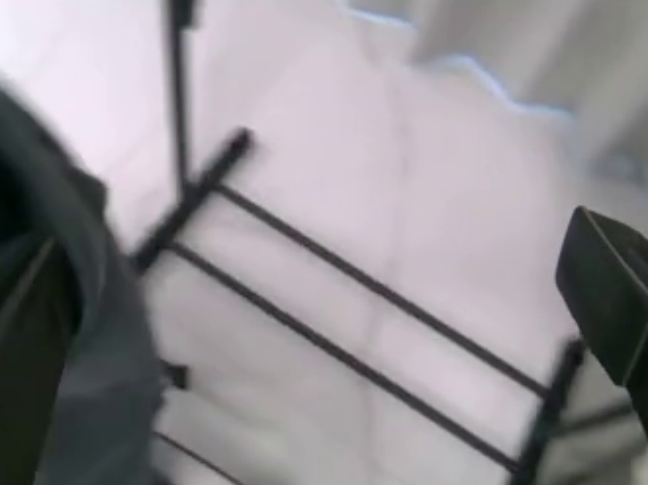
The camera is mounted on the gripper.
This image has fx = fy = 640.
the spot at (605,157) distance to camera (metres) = 1.306
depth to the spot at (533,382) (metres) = 1.127
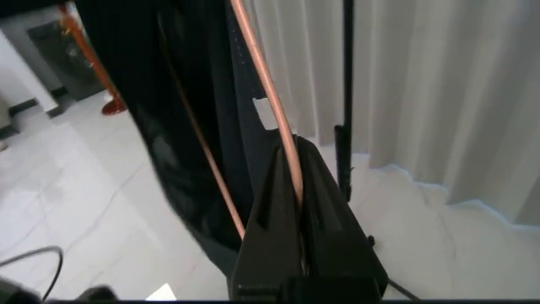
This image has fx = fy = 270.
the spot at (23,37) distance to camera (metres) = 2.638
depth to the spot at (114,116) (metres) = 2.669
